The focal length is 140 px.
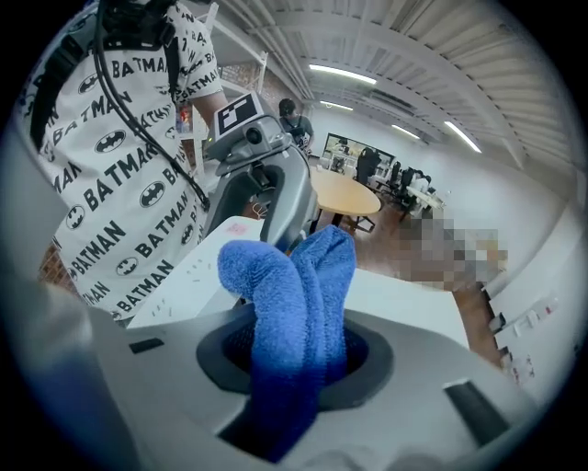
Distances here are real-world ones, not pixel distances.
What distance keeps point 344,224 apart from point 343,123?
14.927 ft

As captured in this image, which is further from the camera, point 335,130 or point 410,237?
point 335,130

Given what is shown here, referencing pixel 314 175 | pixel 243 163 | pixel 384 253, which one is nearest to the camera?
pixel 243 163

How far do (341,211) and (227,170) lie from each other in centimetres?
70.5

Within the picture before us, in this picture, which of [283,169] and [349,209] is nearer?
[283,169]

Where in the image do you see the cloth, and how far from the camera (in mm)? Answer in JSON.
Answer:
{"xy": [294, 309], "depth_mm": 54}

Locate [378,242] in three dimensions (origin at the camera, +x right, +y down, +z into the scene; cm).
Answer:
(125.1, 13.3, 190.8)

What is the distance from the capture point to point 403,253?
1.794 meters

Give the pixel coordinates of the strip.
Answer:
(196, 281)

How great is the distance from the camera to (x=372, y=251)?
1.711 meters

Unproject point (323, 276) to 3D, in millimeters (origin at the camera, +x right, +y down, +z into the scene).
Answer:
(16, 23, 73)

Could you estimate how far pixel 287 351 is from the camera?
0.045 metres

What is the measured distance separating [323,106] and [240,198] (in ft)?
20.071

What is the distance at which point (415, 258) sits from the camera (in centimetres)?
174.8

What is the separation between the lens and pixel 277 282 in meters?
0.061

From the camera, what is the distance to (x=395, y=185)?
3386 millimetres

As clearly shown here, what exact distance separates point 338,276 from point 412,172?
158.96 inches

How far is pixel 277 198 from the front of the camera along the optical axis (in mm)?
111

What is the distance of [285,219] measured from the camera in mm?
103
